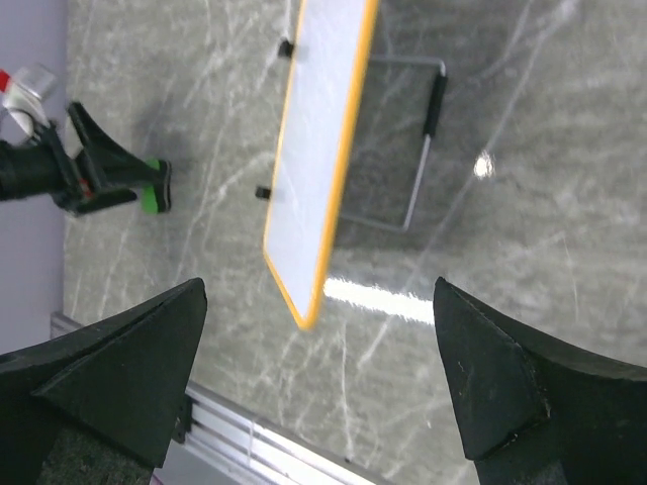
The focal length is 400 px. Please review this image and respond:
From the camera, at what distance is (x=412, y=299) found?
366mm

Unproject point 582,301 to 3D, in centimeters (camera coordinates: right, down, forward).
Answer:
(18.9, 4.6, 29.6)

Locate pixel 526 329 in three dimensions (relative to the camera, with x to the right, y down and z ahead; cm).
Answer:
(4.6, 2.1, 9.4)

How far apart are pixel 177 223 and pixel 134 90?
209 mm

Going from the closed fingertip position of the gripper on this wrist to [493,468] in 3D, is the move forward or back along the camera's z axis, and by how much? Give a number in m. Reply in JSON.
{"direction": "back", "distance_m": 0.057}

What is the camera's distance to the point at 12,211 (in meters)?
0.653

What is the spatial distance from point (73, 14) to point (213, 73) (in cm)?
36.0

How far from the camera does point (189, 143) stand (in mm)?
513

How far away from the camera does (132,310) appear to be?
10.9cm

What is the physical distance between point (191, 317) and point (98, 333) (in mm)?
43

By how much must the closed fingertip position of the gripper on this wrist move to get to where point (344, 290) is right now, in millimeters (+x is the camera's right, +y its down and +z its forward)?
(18, 32, 255)

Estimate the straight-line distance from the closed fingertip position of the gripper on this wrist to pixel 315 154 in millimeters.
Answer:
139

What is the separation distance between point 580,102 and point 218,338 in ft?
1.487

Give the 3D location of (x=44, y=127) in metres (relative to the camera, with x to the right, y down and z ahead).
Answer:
(-0.313, -0.123, 0.429)

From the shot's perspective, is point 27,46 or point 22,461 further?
point 27,46

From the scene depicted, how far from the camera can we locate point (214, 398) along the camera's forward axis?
0.516 m

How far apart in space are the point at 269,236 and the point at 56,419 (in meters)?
0.321

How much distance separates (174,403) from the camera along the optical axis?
0.120 m

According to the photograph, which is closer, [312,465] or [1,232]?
[312,465]

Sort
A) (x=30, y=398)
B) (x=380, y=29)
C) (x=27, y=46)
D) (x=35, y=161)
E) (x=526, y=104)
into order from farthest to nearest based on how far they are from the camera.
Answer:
(x=27, y=46)
(x=35, y=161)
(x=380, y=29)
(x=526, y=104)
(x=30, y=398)

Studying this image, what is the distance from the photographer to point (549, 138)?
0.991 feet

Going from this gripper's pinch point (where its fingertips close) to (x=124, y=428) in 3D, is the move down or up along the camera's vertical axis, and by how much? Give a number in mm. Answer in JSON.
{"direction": "down", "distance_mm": 26}

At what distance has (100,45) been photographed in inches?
23.83

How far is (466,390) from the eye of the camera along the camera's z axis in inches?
4.35

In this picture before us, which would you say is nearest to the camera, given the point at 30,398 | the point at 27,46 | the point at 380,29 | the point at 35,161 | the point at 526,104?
the point at 30,398

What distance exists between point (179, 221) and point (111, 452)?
47.6 cm
